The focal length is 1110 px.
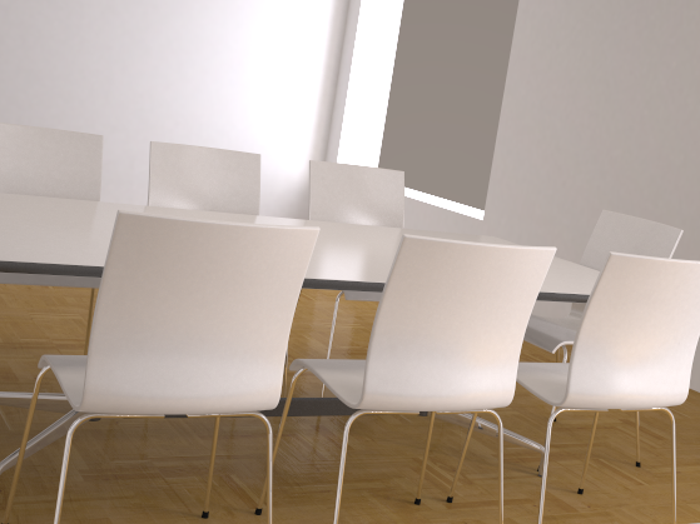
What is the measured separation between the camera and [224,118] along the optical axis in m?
9.22

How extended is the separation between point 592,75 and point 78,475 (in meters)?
4.24

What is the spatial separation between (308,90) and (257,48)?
59 cm

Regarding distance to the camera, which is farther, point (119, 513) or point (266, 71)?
point (266, 71)

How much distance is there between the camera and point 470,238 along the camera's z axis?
4609mm

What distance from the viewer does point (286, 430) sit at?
4093mm

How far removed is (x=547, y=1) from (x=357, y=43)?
8.77 ft

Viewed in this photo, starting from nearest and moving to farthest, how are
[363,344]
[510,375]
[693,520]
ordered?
[510,375] < [693,520] < [363,344]

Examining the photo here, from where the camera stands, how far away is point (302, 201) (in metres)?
9.69

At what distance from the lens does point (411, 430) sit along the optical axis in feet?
14.1

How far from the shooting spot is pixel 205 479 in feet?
11.5

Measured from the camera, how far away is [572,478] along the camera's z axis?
13.1 feet

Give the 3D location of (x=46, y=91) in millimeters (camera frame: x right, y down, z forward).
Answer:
(-2290, -1296, 8558)

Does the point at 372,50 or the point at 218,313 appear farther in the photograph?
the point at 372,50

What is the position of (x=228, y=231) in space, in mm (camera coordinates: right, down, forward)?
(-266, -67, 2469)

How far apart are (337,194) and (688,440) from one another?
72.7 inches

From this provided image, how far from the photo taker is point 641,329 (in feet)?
10.4

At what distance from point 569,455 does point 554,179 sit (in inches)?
113

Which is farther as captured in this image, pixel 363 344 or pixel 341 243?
pixel 363 344

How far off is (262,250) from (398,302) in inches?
17.0

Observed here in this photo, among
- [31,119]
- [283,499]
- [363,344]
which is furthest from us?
[31,119]

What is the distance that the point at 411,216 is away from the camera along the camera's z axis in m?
8.33

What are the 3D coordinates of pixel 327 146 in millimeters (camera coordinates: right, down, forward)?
(-194, -1006, 9680)
